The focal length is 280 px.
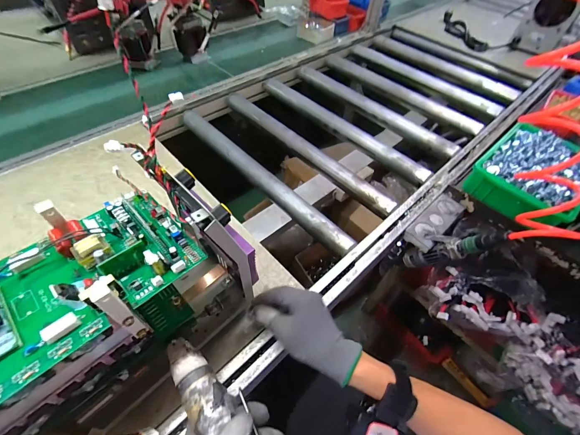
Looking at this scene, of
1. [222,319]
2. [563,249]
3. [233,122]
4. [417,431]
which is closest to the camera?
[417,431]

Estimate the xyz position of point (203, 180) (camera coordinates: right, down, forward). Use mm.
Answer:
(-479, -208, 1534)

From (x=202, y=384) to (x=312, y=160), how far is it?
52.8 cm

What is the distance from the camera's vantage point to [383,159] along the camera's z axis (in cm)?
70.2

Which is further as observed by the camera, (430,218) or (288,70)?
(288,70)

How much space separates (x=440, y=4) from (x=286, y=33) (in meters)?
0.970

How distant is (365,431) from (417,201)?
1.423ft

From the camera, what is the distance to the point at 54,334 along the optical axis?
0.709 feet

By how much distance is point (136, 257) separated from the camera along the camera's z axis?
0.836ft

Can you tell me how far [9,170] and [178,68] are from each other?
1.784ft

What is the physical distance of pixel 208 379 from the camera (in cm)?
29.5

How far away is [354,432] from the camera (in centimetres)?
32.3

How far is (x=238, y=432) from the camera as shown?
25.1 centimetres

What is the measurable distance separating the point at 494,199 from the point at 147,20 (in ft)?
3.916

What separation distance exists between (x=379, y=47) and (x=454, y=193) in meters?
0.915

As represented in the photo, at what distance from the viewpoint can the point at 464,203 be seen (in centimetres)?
59.7

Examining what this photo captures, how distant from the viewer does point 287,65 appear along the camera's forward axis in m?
0.967

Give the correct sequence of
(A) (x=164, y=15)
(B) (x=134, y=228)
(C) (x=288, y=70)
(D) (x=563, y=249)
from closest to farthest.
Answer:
(B) (x=134, y=228) → (D) (x=563, y=249) → (A) (x=164, y=15) → (C) (x=288, y=70)

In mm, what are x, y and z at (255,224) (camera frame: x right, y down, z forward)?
(-106, 21, 854)

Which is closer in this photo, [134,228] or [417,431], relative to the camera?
[134,228]

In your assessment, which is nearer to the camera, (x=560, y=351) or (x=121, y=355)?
(x=121, y=355)

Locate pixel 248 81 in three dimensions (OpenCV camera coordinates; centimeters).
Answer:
(-13.5, -43.9, 89.1)

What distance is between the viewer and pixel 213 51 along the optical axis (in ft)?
3.331
